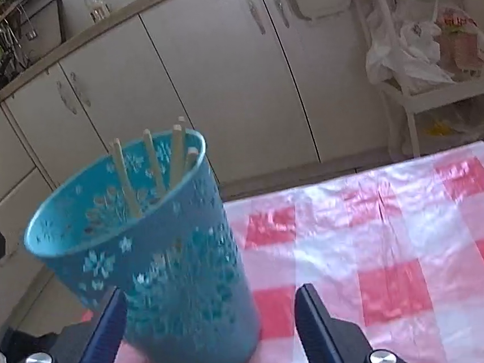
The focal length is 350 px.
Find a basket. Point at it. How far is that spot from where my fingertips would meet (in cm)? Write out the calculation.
Where the fingertips would meet: pixel (214, 303), depth ≈ 12.9 cm
Basket: pixel (175, 281), depth ≈ 18.3 cm
Forward = object depth - fingertip depth = 18.3 - 12.9 = 5.4 cm
Right of the fingertips ≈ -2.0 cm
Down from the fingertips ≈ 0.3 cm
Distance = sqrt(forward^2 + right^2 + down^2) = sqrt(5.4^2 + (-2.0)^2 + 0.3^2) = 5.8 cm
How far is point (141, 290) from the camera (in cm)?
17.7
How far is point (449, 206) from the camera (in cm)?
27.2
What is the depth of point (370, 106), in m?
0.949
